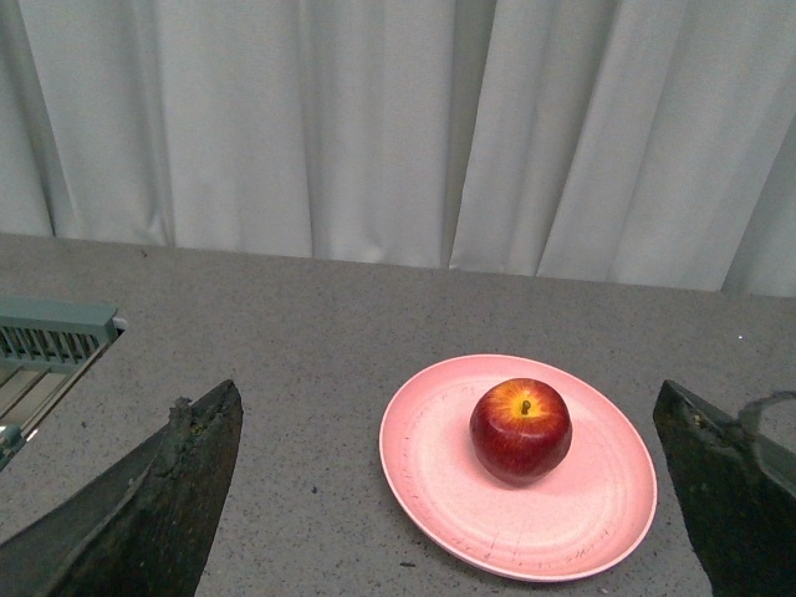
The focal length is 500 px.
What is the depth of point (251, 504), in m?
0.391
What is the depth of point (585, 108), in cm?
59.3
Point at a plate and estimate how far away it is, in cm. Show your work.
Position in the image: (565, 527)
Edge pixels: (389, 404), (646, 532)
Size in the image = √((646 - 389)² + (532 - 404)²) = 287 px
Real size ≈ 22.2 cm
Distance = focal length × real size / size in the image = 500 × 22.2 / 287 = 38.7 cm
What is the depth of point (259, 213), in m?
0.700
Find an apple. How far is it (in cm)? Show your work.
Position in the image: (520, 423)
Edge pixels: (475, 453), (566, 407)
Size in the image = √((566 - 475)² + (453 - 407)²) = 102 px
Real size ≈ 8.0 cm
Distance = focal length × real size / size in the image = 500 × 8.0 / 102 = 39.2 cm
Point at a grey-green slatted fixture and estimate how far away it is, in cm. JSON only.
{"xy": [51, 338], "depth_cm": 59.8}
